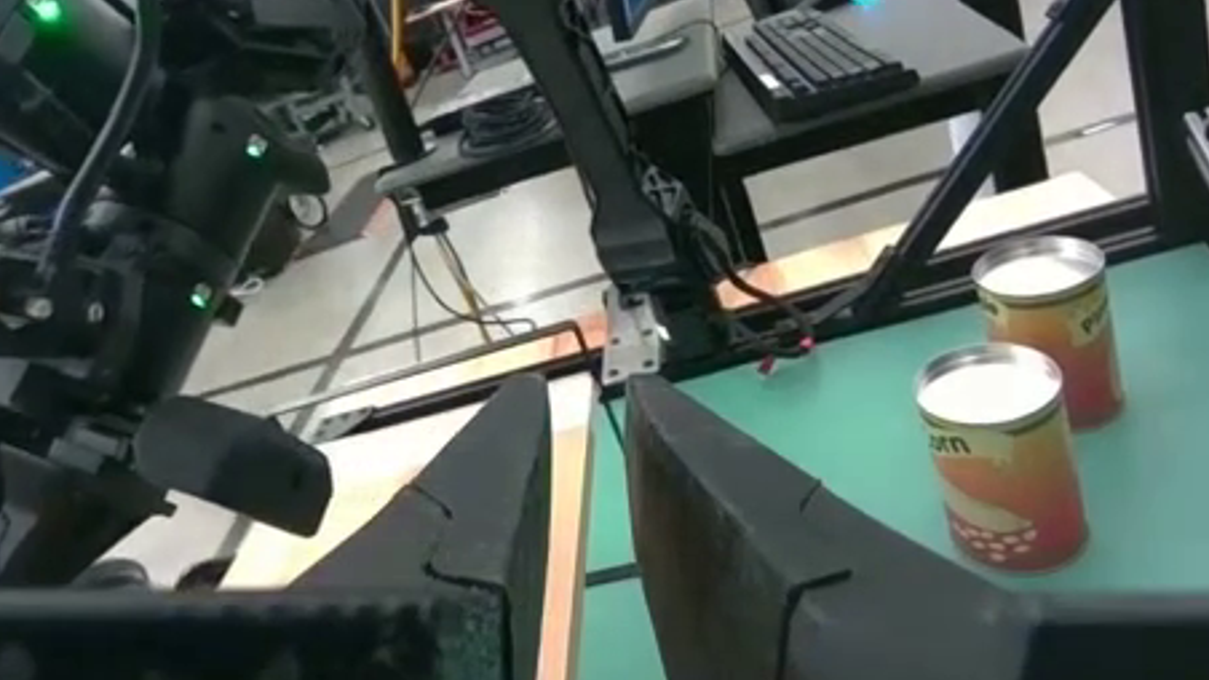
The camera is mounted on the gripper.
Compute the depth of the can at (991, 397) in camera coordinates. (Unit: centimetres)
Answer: 42.6 cm
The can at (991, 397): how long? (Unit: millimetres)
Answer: 115 mm
